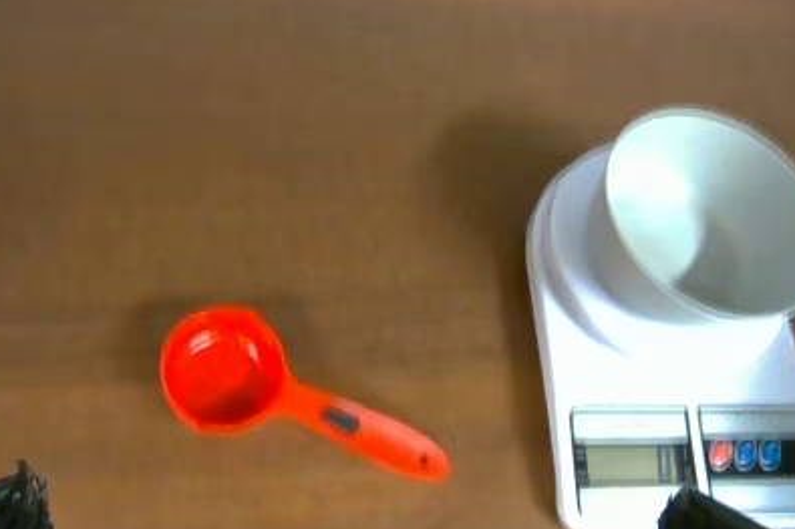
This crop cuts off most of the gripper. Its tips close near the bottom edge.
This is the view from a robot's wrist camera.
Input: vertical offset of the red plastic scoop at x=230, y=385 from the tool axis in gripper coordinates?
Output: Move the gripper 0.115 metres down.
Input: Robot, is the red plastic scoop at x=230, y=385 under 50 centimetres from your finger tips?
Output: Yes
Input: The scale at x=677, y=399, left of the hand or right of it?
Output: Right, as far as I can tell.
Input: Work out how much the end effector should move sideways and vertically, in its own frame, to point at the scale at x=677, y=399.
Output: Move 0.167 metres right and 0.134 metres down.
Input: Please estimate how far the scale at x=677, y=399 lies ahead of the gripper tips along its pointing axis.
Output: About 0.216 metres.
